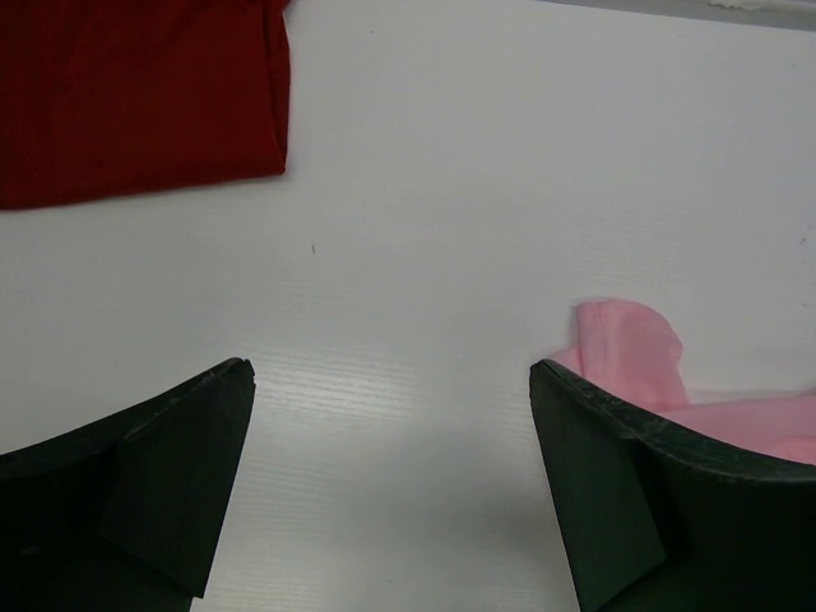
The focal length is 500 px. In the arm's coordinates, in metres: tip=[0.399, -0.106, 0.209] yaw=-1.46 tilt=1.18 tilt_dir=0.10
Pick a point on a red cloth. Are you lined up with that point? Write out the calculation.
Red cloth: pixel (131, 96)
Where the gripper would land if lowered straight down: (395, 420)
Error right in the image ≈ -0.196 m
Error up in the image ≈ 0.231 m
Image right, in the arm's axes = (cos(yaw), sin(yaw)) = (cos(-1.46), sin(-1.46)) = (0.111, -0.994)
Image up, in the arm's axes = (-sin(yaw), cos(yaw)) = (0.994, 0.111)
Move = error right × image right + error up × image up = -0.196 × (0.111, -0.994) + 0.231 × (0.994, 0.111) = (0.208, 0.220) m
Goal = tip + move = (0.399, -0.106) + (0.208, 0.220) = (0.607, 0.114) m
Length of the move = √(0.208² + 0.220²) = 0.303 m
Lined up (within 0.02 m)? 0.303 ≥ 0.02, so no
